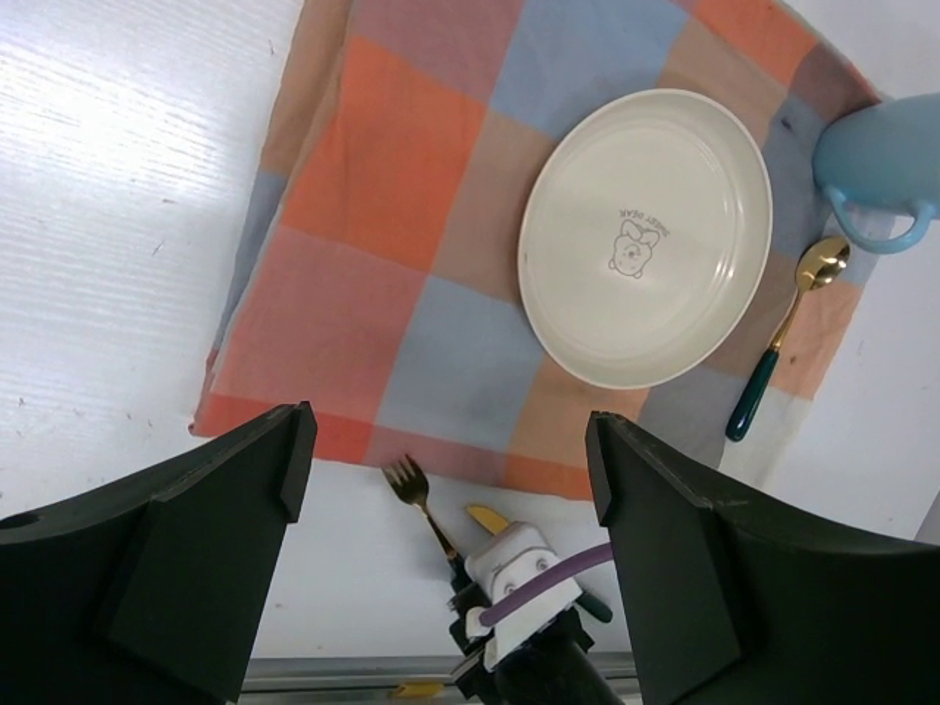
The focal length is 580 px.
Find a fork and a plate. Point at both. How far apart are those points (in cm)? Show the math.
Fork: pixel (406, 476), depth: about 39.7 cm
Plate: pixel (644, 241), depth: about 40.4 cm
Offset in the image plane: about 23.3 cm
Depth offset = 40.4 - 39.7 = 0.7 cm
Total distance = sqrt(offset in the image plane^2 + depth offset^2) = sqrt(23.3^2 + 0.7^2) = 23.3 cm
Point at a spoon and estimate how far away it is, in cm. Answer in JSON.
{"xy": [824, 260], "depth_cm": 45.4}
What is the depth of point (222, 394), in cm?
32.9
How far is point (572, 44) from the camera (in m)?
0.34
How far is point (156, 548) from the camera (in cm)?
8.3
